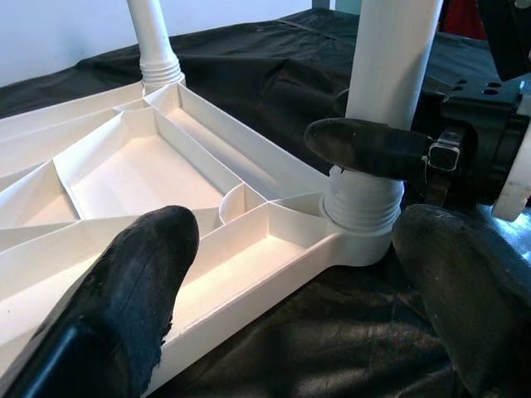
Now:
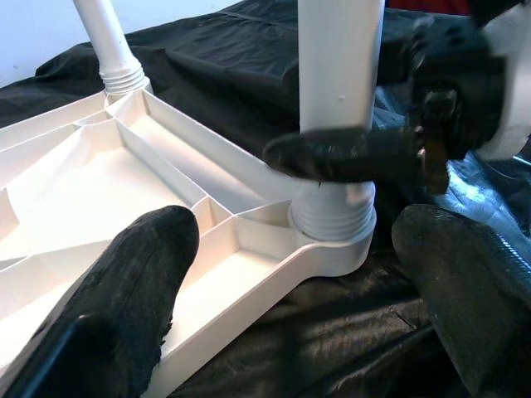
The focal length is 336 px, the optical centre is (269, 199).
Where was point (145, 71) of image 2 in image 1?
[182, 67]
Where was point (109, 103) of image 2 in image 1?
[147, 93]
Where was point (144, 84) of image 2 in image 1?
[180, 79]
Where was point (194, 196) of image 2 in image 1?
[229, 182]
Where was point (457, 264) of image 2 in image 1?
on the gripper
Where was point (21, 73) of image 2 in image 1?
[62, 61]
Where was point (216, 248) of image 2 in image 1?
[248, 230]
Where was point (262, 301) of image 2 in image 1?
[289, 282]
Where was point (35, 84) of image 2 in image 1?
[75, 71]
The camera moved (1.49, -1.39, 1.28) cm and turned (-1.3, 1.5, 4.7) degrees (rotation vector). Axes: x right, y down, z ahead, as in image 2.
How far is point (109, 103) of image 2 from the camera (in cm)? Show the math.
Match in image 1: (147, 93)
Lens distortion: small
With the camera's turn undone = (147, 93) rotated by (1.3, -1.5, -4.7) degrees = (127, 94)
Disparity in x = 127 − 109 = 18 px
Pixels from centre = 127 − 269 = -142 px
Depth = (focal length × move right − pixels from centre × move ahead) / disparity = (336 × 1.49 − (-142) × 1.28) / 18 = (500.64 − (-181.76)) / 18 = 682.4 / 18 = 37.9 cm
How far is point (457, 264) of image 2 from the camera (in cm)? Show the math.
Match in image 1: it moves with the camera, so can't triangulate
Depth by eye ≈ 7.3 cm
